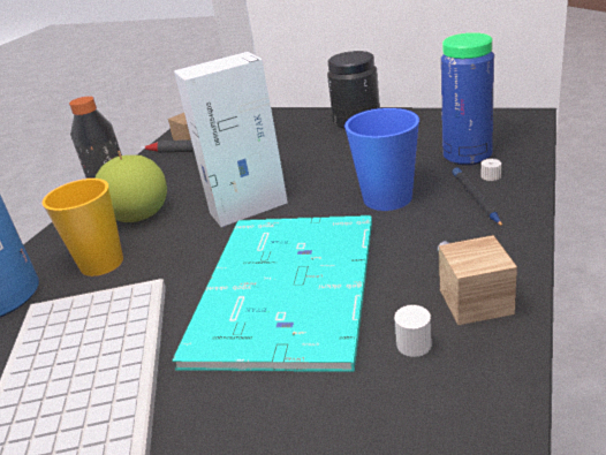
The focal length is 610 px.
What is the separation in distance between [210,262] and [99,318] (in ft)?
0.428

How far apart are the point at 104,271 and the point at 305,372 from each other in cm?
27.8

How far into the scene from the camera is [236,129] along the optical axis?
0.661 meters

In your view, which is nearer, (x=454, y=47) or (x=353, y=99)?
(x=454, y=47)

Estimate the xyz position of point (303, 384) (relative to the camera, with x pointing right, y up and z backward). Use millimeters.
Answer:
(0, -123, -479)

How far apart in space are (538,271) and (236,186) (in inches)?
13.15

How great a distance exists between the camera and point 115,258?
0.658 meters

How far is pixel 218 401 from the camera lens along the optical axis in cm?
47.7

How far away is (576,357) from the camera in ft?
4.988

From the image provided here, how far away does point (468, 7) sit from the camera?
110.5 centimetres

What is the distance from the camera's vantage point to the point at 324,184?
760 millimetres

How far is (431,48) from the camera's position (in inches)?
46.02

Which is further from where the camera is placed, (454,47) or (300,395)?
(454,47)

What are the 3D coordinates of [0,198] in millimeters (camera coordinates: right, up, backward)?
(-292, 28, -596)

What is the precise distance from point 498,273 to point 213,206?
0.343m

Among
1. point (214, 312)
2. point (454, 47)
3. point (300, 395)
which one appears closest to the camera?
point (300, 395)

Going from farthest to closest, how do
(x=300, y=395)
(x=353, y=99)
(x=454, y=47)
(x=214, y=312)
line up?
(x=353, y=99) → (x=454, y=47) → (x=214, y=312) → (x=300, y=395)

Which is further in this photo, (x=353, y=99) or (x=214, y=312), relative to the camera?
(x=353, y=99)

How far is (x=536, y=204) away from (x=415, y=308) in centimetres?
24.6

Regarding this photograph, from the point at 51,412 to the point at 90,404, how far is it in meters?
0.028

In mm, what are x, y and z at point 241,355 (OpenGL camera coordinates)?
(-51, -105, -502)

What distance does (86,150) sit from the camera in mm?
772

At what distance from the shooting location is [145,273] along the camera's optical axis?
0.645 m
